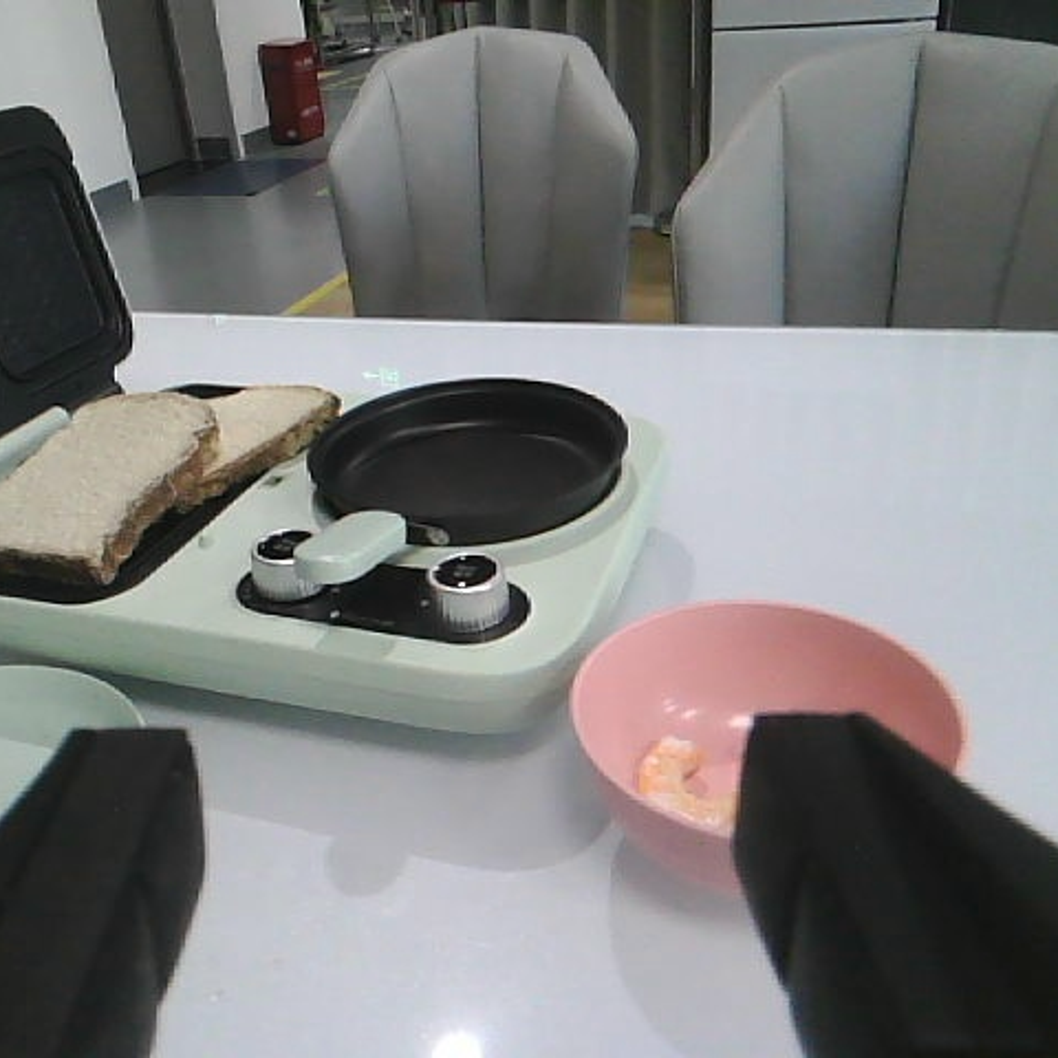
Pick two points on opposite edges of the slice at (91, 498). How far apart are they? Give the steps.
Real size ≈ 13.4 cm
Opposite edges: (6, 572), (203, 402)
Size in pixels = √((203 − 6)² + (572 − 402)²) = 260 px
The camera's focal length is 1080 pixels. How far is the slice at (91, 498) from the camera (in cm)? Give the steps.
Depth = focal length × real size ÷ size in pixels = 1080 × 13.4 ÷ 260 = 55.7 cm
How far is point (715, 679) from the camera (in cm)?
43.6
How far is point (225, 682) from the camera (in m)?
0.47
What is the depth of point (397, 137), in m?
1.76
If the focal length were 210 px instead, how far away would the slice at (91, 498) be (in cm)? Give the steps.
Depth = focal length × real size ÷ size in pixels = 210 × 13.4 ÷ 260 = 10.8 cm
